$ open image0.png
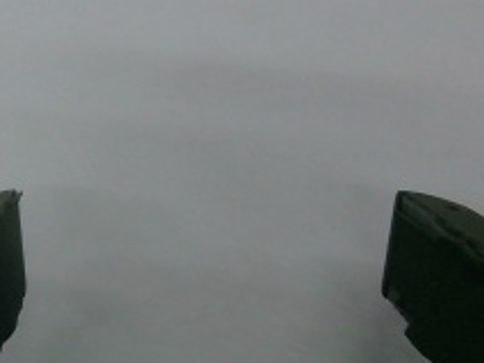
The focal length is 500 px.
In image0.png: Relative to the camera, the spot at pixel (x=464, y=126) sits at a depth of 15.2 cm.
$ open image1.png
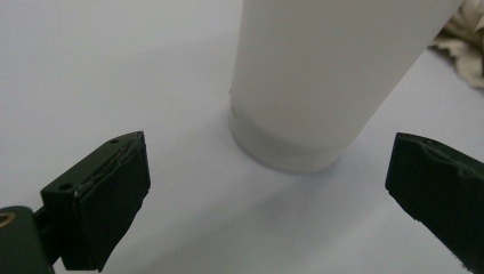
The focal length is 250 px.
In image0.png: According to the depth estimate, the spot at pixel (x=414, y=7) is 16.8 cm from the camera.
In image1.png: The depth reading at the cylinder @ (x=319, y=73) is 11.0 cm.
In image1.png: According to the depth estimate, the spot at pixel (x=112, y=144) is 8.5 cm from the camera.
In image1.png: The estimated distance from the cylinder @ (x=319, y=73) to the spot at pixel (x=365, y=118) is 4.9 cm.
